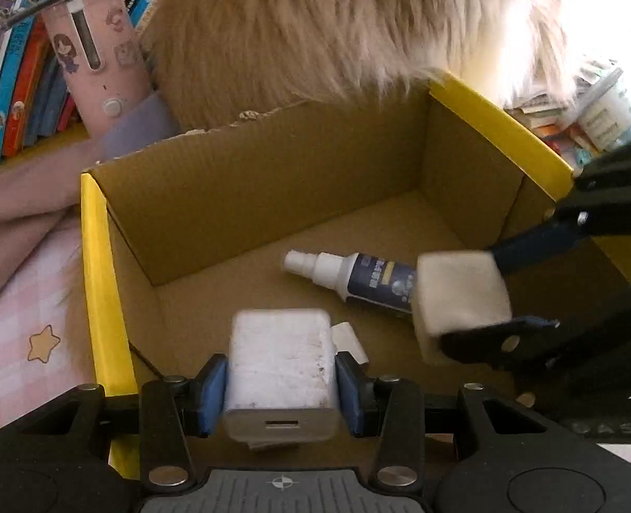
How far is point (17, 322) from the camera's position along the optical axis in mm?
267

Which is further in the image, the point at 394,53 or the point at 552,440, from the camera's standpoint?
the point at 394,53

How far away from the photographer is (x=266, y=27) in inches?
8.32

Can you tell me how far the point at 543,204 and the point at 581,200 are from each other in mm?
64

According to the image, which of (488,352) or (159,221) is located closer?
(488,352)

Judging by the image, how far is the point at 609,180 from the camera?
0.429 feet

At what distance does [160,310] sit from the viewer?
26.5cm

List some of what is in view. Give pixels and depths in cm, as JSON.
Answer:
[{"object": "yellow-rimmed cardboard box", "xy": [98, 272], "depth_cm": 14.9}, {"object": "pink case", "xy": [95, 53], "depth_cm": 28.4}, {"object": "small spray bottle", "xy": [357, 275], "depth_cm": 24.2}, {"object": "white plug charger", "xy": [281, 367], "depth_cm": 13.2}, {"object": "mauve cloth", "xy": [1, 225], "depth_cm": 28.9}, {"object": "fluffy ginger cat", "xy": [336, 0], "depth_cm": 20.4}]

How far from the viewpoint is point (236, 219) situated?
0.866ft

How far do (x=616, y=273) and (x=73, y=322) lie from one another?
36.9 cm

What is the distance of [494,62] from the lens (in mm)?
237

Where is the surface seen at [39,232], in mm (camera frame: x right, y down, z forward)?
(-263, -25, 306)

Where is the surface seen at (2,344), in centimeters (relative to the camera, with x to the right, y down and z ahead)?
(-27.1, 7.6, 25.3)

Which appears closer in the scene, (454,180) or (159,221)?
(159,221)

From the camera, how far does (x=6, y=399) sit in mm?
222

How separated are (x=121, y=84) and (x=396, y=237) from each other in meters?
0.297

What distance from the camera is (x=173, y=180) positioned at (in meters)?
0.217

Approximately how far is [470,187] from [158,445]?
25.5 cm
